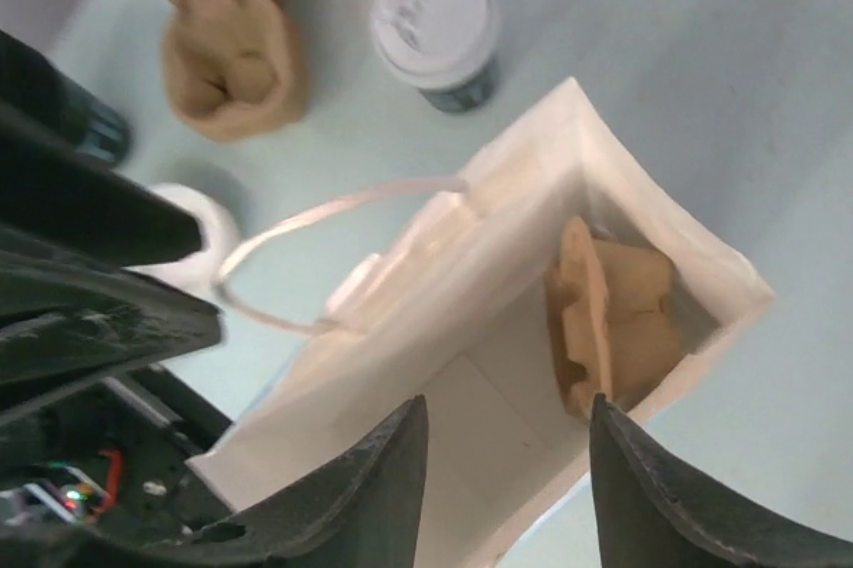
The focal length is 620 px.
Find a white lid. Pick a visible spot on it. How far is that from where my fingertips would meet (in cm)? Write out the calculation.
Where the fingertips would meet: pixel (506, 412), depth ≈ 14.9 cm
White lid: pixel (434, 34), depth ≈ 41.6 cm
Forward = object depth − fingertip depth = 41.6 − 14.9 = 26.7 cm
Right of the fingertips ≈ -5.2 cm
Down from the fingertips ≈ -22.6 cm
Straight-line distance = √(forward² + right² + down²) = √(26.7² + (-5.2)² + (-22.6)²) = 35.4 cm
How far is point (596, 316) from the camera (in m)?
0.285
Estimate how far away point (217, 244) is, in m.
0.504
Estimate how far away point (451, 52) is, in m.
0.415
